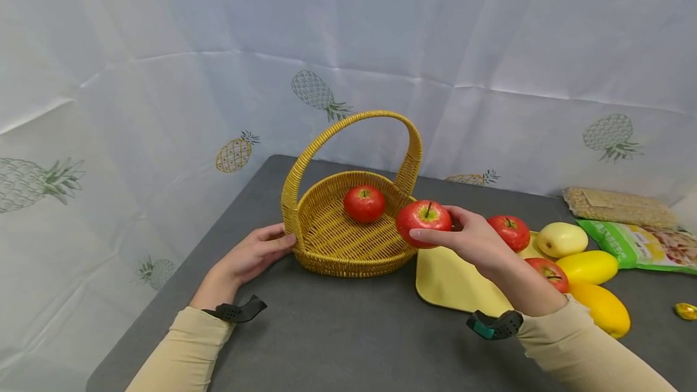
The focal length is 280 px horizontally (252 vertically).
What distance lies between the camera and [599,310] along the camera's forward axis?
40.0cm

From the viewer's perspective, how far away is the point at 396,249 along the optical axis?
0.547m

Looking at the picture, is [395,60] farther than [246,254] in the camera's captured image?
Yes

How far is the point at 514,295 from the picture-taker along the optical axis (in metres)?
0.332

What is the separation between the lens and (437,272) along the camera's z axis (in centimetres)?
50.4

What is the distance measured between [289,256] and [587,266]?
0.527 metres

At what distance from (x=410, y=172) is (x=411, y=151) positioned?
0.172ft

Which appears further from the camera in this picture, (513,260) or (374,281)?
(374,281)

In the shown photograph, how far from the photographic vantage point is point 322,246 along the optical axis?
540mm

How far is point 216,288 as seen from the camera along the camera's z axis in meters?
0.395

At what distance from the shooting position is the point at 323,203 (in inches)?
23.72

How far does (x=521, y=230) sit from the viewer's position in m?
0.509

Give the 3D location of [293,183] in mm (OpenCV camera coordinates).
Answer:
(-70, -17, 356)

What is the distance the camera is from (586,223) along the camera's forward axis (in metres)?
0.606

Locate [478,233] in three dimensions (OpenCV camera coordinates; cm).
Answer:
(17.1, 5.5, 35.9)

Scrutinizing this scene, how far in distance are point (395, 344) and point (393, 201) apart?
29.8 centimetres

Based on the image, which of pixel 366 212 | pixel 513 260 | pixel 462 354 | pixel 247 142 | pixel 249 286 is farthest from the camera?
pixel 247 142

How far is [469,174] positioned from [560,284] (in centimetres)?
34.0

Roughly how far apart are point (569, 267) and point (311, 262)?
450 millimetres

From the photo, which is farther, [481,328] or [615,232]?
[615,232]

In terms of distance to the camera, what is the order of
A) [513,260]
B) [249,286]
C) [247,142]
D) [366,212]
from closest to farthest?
[513,260], [249,286], [366,212], [247,142]

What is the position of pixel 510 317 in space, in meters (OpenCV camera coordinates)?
(0.195, 0.162, 0.328)

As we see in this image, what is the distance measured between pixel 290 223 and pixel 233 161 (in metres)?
0.435
